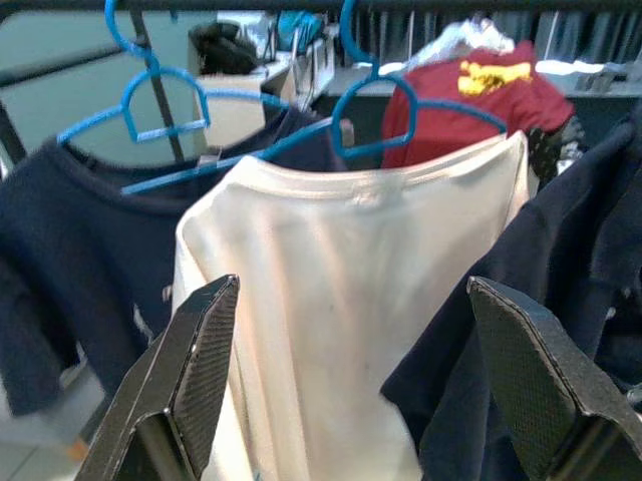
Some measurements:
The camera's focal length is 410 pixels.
<question>distance from camera to point (61, 259) in cm? No need to be exact. Reply in plain English.</question>
<answer>Its depth is about 37 centimetres.</answer>
<question>How far away does point (588, 243) sit from the point where this was shot in cm? No need to be exact. Reply in plain English.</question>
<answer>Estimated at 27 centimetres.</answer>
<question>Guess how far point (171, 369) is from the lens. (Unit: cm) No need to be exact. Reply in plain English.</question>
<answer>Close to 8 centimetres.</answer>
<question>Find out if point (104, 353) is farther than 91 centimetres from the camera</question>
<answer>no</answer>
<question>What's the range from the camera to point (570, 193) in cm? No need to be exact. Reply in plain English.</question>
<answer>Approximately 25 centimetres.</answer>
